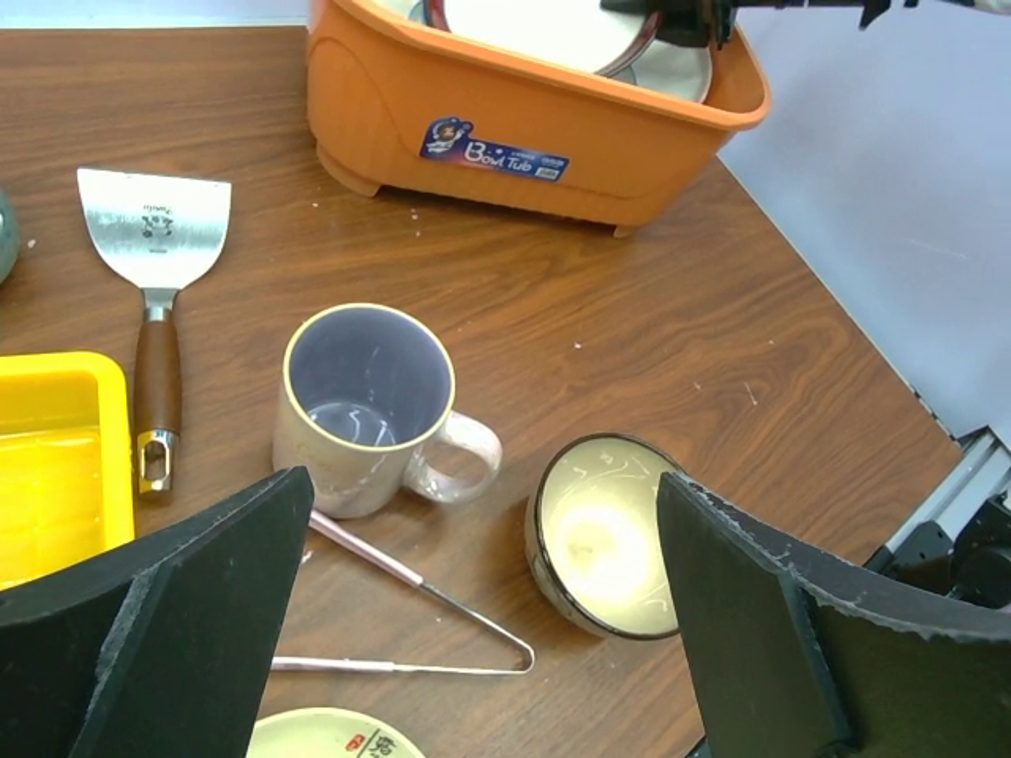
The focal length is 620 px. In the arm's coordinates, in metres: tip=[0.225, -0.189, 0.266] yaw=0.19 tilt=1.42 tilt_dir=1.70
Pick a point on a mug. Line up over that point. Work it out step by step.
Mug: at (367, 378)
Where the gripper would land: (345, 651)
Offset right in the picture ~ -0.014 m (measured parallel to the ground, though from here the point appears right of the landing spot)
Offset up in the picture ~ 0.148 m
Picture right, in the arm's axes = (cos(yaw), sin(yaw)) = (cos(0.19), sin(0.19)) = (0.982, 0.189)
Picture up, in the arm's axes = (-sin(yaw), cos(yaw)) = (-0.189, 0.982)
Move = offset right * picture right + offset up * picture up = -0.014 * (0.982, 0.189) + 0.148 * (-0.189, 0.982) = (-0.042, 0.143) m
New position = tip + move = (0.225, -0.189) + (-0.042, 0.143) = (0.183, -0.046) m
Distance to move = sqrt((-0.042)**2 + 0.143**2) = 0.149 m
Lined up before moving (within 0.02 m)? 0.149 >= 0.02, so no
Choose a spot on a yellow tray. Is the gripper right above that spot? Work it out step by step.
Yellow tray: at (65, 419)
Where the gripper would land: (345, 651)
Offset right in the picture ~ -0.172 m
Offset up in the picture ~ 0.108 m
Picture right, in the arm's axes = (cos(yaw), sin(yaw)) = (cos(0.19), sin(0.19)) = (0.982, 0.189)
Picture up, in the arm's axes = (-sin(yaw), cos(yaw)) = (-0.189, 0.982)
Move = offset right * picture right + offset up * picture up = -0.172 * (0.982, 0.189) + 0.108 * (-0.189, 0.982) = (-0.189, 0.074) m
New position = tip + move = (0.225, -0.189) + (-0.189, 0.074) = (0.036, -0.115) m
Distance to move = sqrt((-0.189)**2 + 0.074**2) = 0.203 m
Lined up (within 0.02 m)? 0.203 >= 0.02, so no
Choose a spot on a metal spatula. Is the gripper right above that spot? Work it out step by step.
Metal spatula: at (155, 228)
Where the gripper would land: (345, 651)
Offset right in the picture ~ -0.165 m
Offset up in the picture ~ 0.253 m
Picture right, in the arm's axes = (cos(yaw), sin(yaw)) = (cos(0.19), sin(0.19)) = (0.982, 0.189)
Picture up, in the arm's axes = (-sin(yaw), cos(yaw)) = (-0.189, 0.982)
Move = offset right * picture right + offset up * picture up = -0.165 * (0.982, 0.189) + 0.253 * (-0.189, 0.982) = (-0.210, 0.217) m
New position = tip + move = (0.225, -0.189) + (-0.210, 0.217) = (0.015, 0.028) m
Distance to move = sqrt((-0.210)**2 + 0.217**2) = 0.302 m
Lined up (within 0.02 m)? 0.302 >= 0.02, so no
